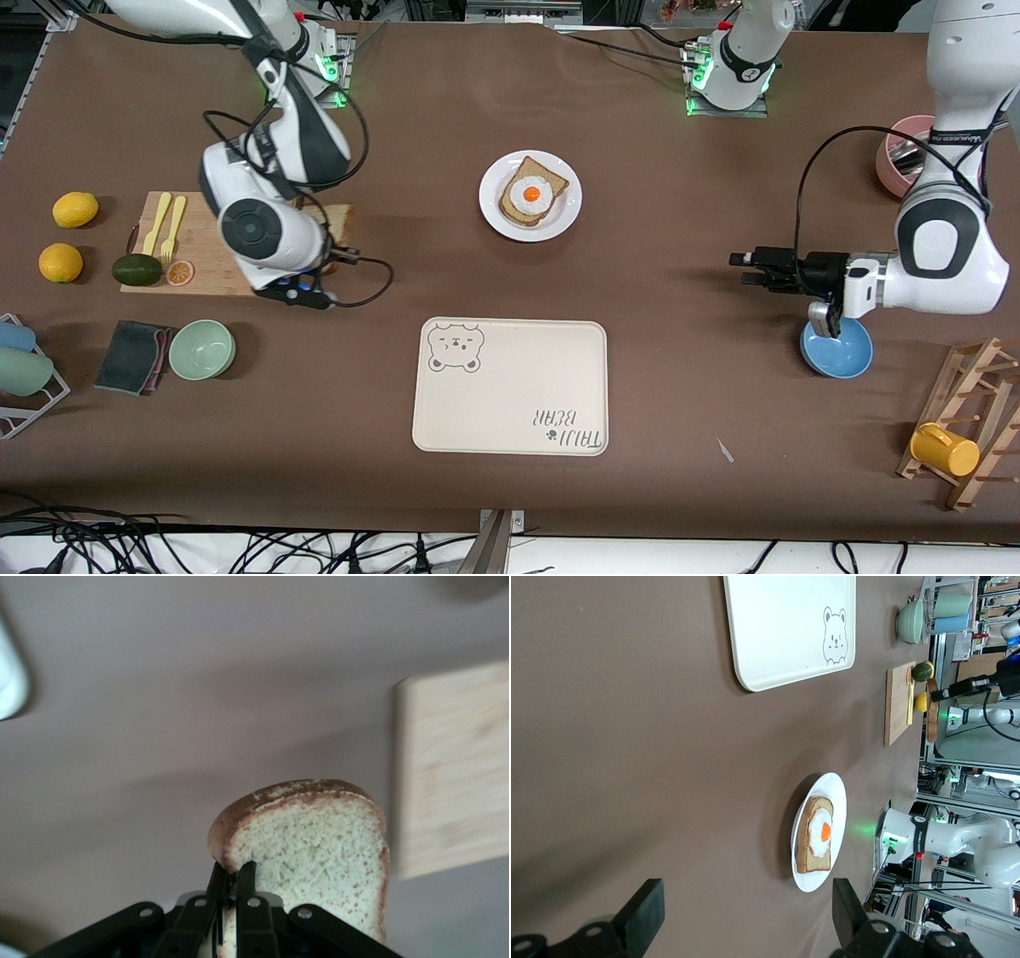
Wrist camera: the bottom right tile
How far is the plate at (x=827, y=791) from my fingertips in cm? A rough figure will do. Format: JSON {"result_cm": 45}
